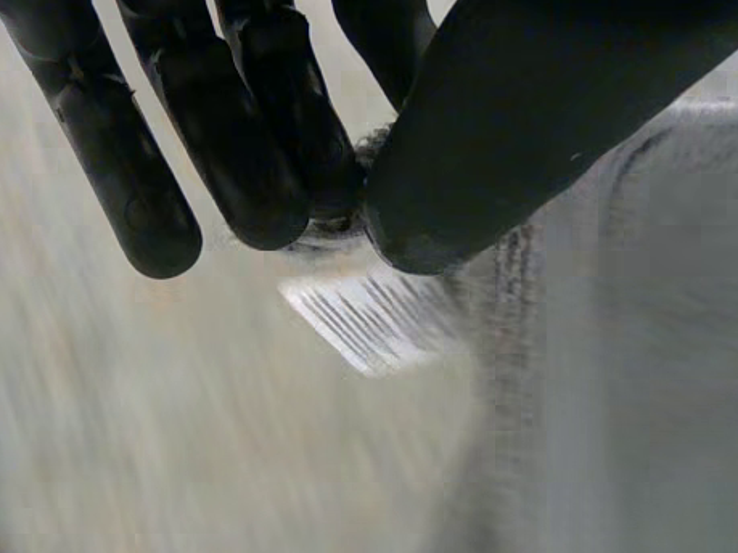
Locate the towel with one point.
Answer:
[377, 319]

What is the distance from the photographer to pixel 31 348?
1.645 feet

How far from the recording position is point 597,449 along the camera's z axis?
54.7 centimetres

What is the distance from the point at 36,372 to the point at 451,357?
1.119 feet

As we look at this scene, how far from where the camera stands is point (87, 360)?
1.660 feet

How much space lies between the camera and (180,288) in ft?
1.707

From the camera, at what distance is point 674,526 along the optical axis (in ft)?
1.808

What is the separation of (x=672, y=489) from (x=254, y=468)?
14.01 inches

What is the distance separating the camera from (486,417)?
540 millimetres

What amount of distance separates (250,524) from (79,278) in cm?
24.4

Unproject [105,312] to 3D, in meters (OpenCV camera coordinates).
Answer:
(-0.217, 0.030, 0.511)

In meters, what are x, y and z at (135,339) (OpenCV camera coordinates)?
(-0.191, 0.052, 0.512)

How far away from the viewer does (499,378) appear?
0.544 meters

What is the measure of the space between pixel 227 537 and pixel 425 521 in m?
0.161

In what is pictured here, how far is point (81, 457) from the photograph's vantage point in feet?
1.634
